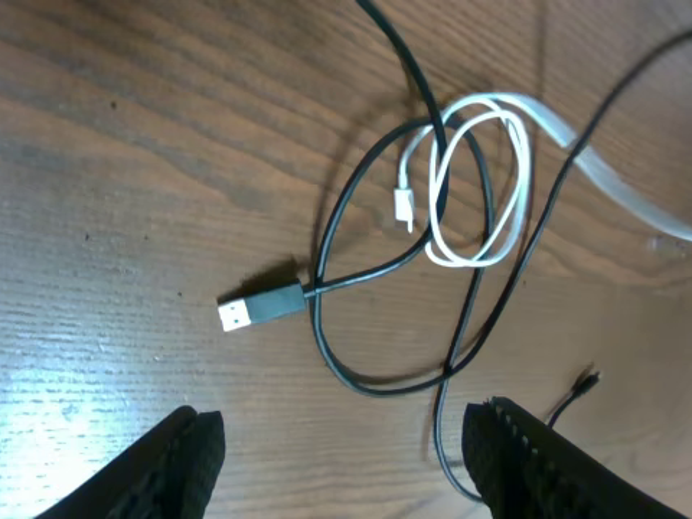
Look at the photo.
Find the distance between the spot at column 61, row 374 and the camera. Use centimetres. Digits only.

18.6

Let me check the distance from the spot at column 136, row 35 to the spot at column 61, row 374. Use centimetres. Digits only.

13.5

Find the depth of the spot at column 147, row 69. Use centimetres. Digits only.

17.5

does the camera sit more than 60 centimeters from the spot at column 541, row 388

No

quick check: the spot at column 136, row 35 or the spot at column 260, row 362 closer to cam?

spot at column 136, row 35

Along the viewing direction, how far away is the spot at column 30, row 20, in centimetres? Digits only.

15.3

Can you tell how far the spot at column 584, row 361 is from the camera, in centimetres? Digits only.

41.6

